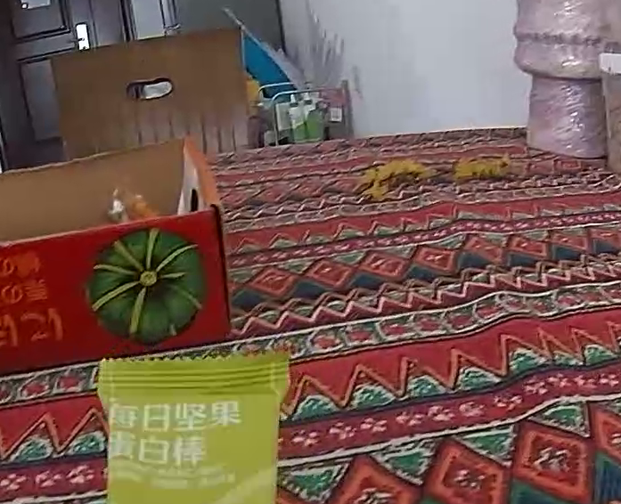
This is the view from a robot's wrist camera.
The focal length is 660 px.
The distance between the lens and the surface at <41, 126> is 4.542 m.
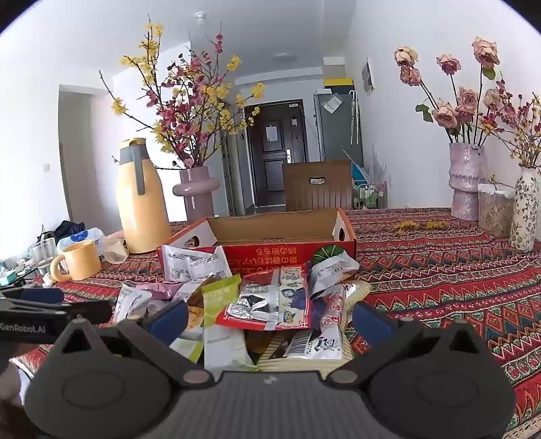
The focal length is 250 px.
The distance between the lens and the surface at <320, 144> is 3.072 m.
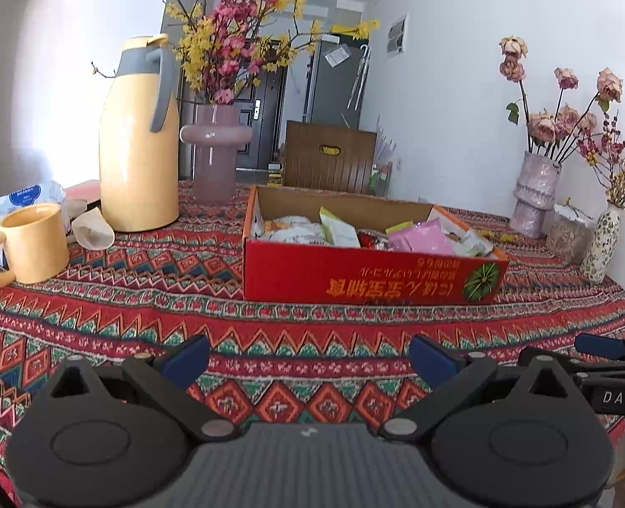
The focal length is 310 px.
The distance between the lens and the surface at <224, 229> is 0.479 m.
